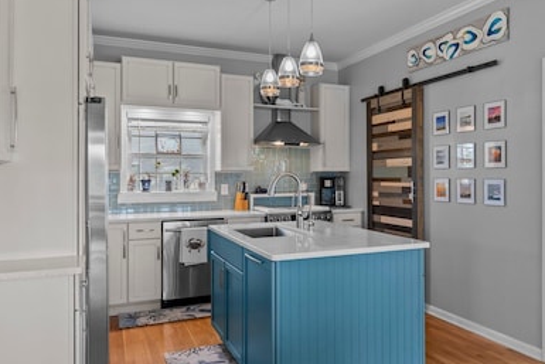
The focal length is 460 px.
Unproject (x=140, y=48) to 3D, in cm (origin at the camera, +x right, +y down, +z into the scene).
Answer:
(-140, -144, 508)

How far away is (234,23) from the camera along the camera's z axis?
4.42 metres

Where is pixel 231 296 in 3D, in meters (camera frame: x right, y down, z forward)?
(-0.26, 0.77, 3.16)

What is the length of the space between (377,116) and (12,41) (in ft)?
12.3

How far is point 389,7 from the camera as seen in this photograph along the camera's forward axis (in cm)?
389

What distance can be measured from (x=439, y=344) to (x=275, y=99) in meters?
3.27

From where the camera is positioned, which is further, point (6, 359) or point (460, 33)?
point (460, 33)

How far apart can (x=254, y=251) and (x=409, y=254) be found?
2.93ft

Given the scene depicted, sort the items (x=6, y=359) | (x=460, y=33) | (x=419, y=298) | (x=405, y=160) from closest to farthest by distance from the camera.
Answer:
(x=6, y=359)
(x=419, y=298)
(x=460, y=33)
(x=405, y=160)

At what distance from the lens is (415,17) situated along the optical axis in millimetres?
4117

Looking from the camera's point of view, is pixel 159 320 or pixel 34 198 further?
pixel 159 320

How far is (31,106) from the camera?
7.52 ft

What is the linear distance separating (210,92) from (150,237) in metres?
1.63

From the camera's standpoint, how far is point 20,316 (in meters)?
2.04

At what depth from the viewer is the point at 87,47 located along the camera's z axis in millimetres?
2580

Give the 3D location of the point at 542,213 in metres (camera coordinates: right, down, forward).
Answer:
(1.91, 0.22, 3.09)

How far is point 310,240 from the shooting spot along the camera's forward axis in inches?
109

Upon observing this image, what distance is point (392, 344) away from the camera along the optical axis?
8.57ft

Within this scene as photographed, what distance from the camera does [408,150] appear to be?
14.8 ft

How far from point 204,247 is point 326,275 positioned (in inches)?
93.6

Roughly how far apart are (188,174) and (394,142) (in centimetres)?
231

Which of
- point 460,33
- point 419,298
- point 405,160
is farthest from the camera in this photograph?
point 405,160
